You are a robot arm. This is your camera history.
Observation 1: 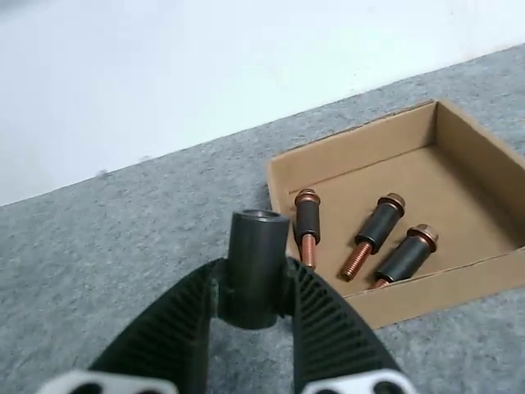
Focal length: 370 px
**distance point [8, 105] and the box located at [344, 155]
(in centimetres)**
38.8 centimetres

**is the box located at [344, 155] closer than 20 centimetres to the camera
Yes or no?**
no

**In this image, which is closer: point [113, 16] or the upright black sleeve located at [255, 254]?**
the upright black sleeve located at [255, 254]

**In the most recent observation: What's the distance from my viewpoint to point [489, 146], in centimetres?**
24.3 centimetres

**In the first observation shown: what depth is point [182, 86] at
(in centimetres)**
42.3 centimetres

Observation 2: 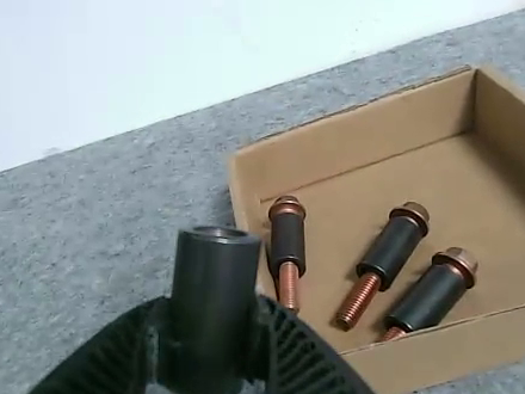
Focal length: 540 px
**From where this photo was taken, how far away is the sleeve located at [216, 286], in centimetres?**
11.9 centimetres

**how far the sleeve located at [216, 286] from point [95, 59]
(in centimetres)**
35.3 centimetres

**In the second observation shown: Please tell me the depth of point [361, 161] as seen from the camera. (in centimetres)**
32.4 centimetres

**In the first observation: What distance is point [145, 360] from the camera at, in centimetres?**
7.9 centimetres

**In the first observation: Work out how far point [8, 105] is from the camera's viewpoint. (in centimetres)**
42.5 centimetres

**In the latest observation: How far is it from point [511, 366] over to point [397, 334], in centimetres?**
4.2 centimetres

